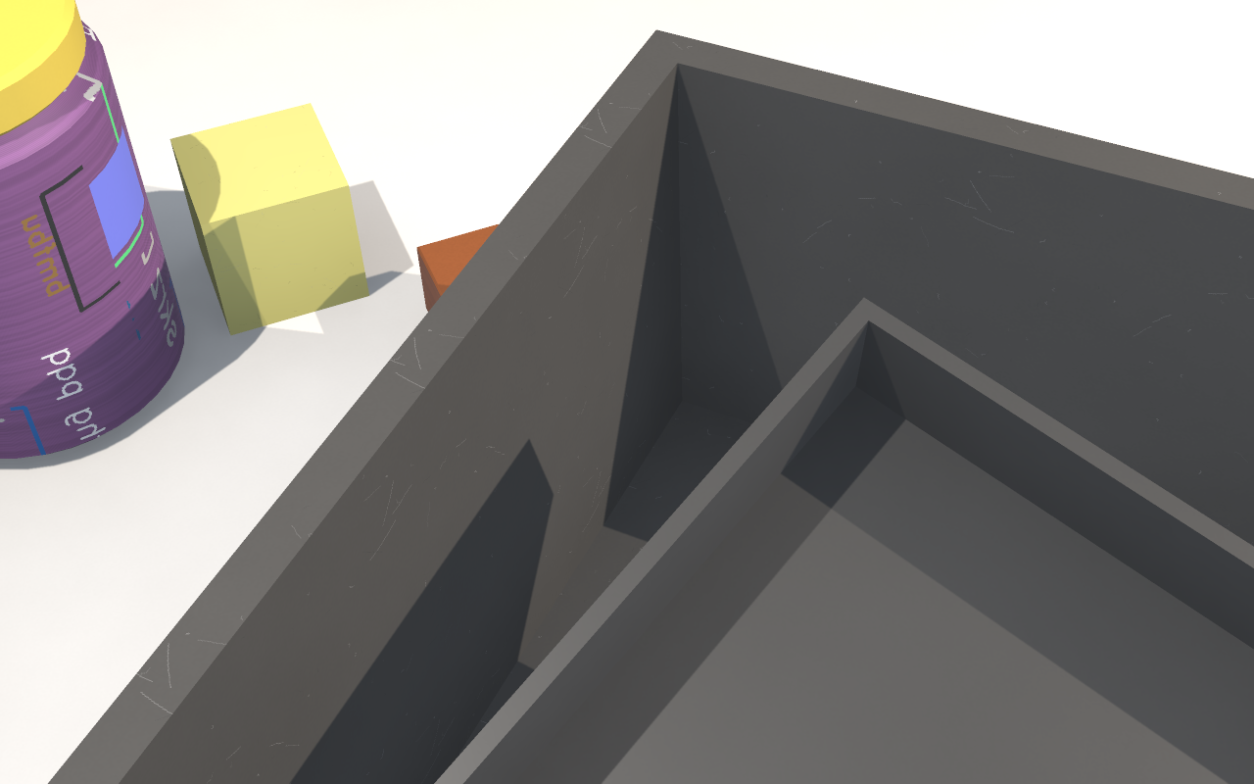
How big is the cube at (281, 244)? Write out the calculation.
Physical size ≈ 6.2 cm
Edge pixels: (247, 119), (301, 315)
Apparent size = √((301 − 247)² + (315 − 119)²) = 203 px
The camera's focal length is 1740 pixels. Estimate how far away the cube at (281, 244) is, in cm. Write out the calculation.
Distance from the camera = focal length × physical size ÷ apparent size = 1740 × 6.2 ÷ 203 = 53.1 cm
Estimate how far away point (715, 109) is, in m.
0.423
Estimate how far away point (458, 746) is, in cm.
42.1
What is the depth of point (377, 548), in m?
0.347
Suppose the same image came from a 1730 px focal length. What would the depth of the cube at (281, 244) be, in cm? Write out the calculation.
Distance from the camera = focal length × physical size ÷ apparent size = 1730 × 6.2 ÷ 203 = 52.8 cm
